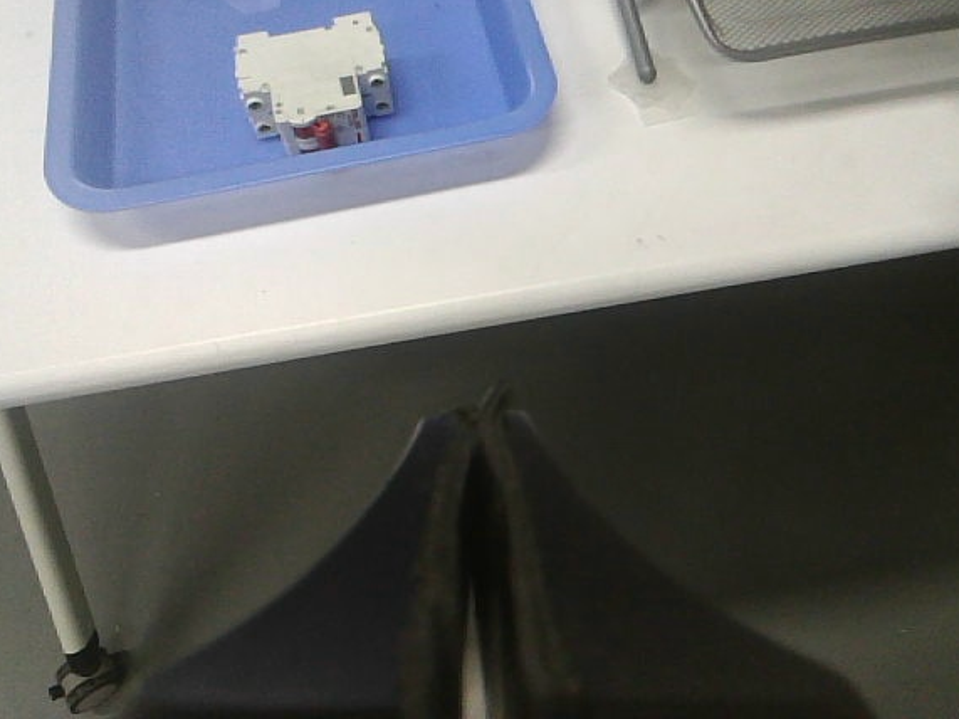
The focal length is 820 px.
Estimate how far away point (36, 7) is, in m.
0.512
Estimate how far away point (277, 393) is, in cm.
119.1
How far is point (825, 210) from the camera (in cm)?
41.1
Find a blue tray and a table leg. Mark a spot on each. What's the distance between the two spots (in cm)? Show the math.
Blue tray: pixel (145, 118), depth ≈ 45.8 cm
Table leg: pixel (93, 672), depth ≈ 103.3 cm
Offset across the image ≈ 64.8 cm
Depth offset = 103.3 − 45.8 = 57.5 cm
Straight-line distance = √(offset across the image² + depth offset²) = √(64.8² + 57.5²) = 86.6 cm
